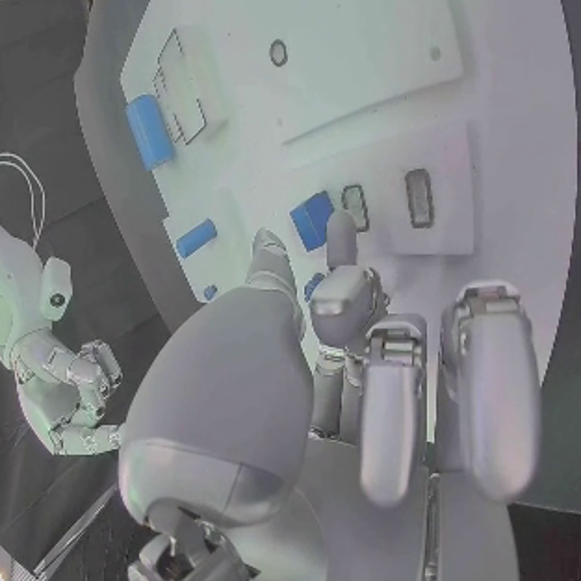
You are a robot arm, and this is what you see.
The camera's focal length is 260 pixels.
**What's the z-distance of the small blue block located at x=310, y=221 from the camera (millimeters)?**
~137 mm

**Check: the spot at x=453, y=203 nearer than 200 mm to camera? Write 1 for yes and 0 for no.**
1

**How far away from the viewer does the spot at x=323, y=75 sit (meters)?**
~0.111 m

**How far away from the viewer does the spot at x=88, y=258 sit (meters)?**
~0.886 m

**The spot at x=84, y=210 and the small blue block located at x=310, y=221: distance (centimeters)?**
~119.0 cm

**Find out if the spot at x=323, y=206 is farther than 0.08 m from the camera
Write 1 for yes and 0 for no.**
1

